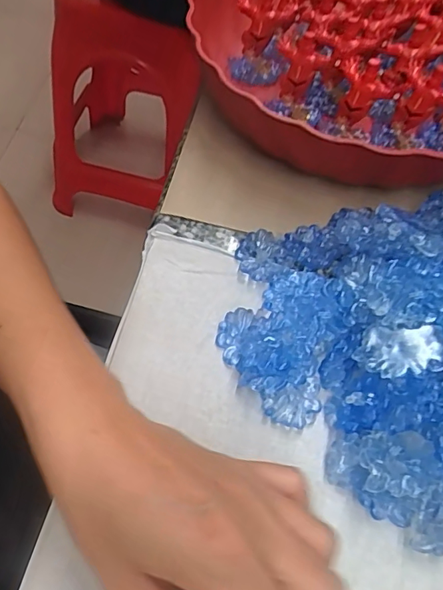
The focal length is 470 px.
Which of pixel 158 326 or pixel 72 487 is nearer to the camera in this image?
pixel 72 487

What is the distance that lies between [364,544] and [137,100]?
142.8cm

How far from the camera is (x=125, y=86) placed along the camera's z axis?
140.9cm

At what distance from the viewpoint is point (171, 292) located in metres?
0.268

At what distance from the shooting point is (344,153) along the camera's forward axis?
289 millimetres

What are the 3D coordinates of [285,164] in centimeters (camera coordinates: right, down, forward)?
(3.6, -8.0, 32.9)

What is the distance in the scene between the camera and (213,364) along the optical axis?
0.249m

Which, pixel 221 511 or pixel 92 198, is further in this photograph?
pixel 92 198

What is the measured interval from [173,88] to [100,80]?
0.513 metres

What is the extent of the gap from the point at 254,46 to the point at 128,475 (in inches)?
12.50

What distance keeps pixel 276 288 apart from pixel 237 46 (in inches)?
7.97

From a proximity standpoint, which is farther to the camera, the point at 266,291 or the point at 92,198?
the point at 92,198

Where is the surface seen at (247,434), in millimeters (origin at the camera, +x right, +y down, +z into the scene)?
(12, 71, 231)

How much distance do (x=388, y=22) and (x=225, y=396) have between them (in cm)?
27.8

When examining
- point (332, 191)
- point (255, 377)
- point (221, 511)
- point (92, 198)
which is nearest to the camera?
point (221, 511)

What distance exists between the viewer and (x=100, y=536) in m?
0.144

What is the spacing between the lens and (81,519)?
0.148 meters

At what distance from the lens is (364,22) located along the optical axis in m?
0.359

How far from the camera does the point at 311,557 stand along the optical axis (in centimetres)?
16.5

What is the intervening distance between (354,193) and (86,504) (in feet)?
0.834

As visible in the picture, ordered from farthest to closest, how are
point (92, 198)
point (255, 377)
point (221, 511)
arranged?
point (92, 198), point (255, 377), point (221, 511)

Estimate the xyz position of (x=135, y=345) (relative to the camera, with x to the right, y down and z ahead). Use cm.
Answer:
(-4.8, 2.9, 24.6)

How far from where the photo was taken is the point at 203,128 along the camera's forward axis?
34.1cm
